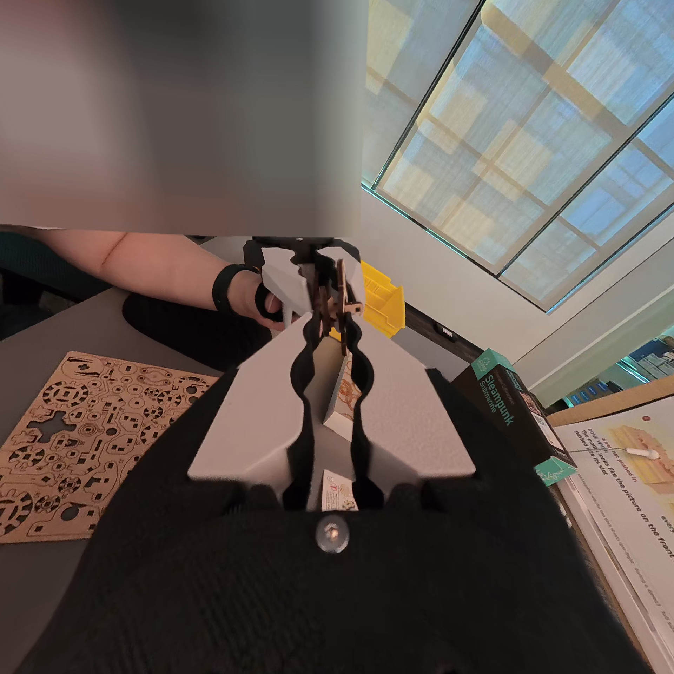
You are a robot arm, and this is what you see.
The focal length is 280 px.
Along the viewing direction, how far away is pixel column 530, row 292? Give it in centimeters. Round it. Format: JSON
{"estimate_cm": 298}
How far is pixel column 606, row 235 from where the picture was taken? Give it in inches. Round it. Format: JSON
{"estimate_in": 103}
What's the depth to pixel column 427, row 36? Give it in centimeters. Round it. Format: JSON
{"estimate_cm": 207}
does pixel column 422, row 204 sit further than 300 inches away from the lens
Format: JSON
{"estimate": false}
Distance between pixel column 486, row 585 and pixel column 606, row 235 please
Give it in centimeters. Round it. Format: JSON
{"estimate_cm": 372}
